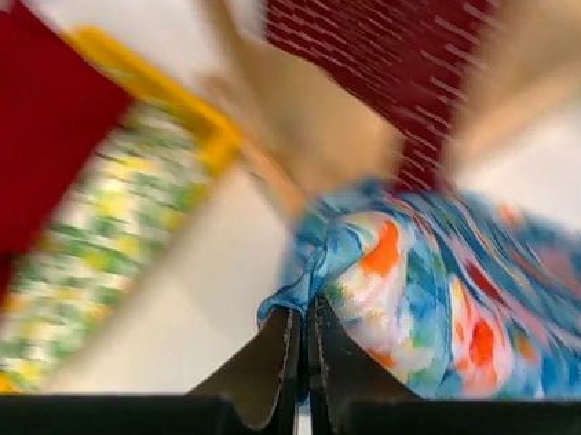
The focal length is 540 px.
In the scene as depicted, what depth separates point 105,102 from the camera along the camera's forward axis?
0.45 metres

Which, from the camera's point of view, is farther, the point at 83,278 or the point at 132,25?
the point at 132,25

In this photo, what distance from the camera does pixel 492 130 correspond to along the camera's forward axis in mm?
479

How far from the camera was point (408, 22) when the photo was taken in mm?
262

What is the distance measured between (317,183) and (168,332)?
0.662ft

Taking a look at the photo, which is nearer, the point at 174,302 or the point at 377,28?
the point at 377,28

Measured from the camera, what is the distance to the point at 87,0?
712 mm

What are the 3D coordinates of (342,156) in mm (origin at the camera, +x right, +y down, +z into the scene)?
(53, -62, 544)

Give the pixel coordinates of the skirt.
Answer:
(493, 311)

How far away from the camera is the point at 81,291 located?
0.46 m

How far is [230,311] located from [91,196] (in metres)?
0.16

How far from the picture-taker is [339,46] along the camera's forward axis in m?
0.32

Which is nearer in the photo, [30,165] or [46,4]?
[30,165]

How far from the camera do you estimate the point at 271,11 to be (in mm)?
352

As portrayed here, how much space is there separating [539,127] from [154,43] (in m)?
0.45

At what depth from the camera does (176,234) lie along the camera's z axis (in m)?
0.55

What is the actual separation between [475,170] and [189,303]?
305mm

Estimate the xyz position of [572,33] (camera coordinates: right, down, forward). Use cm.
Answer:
(29.8, -19.5, 55.5)
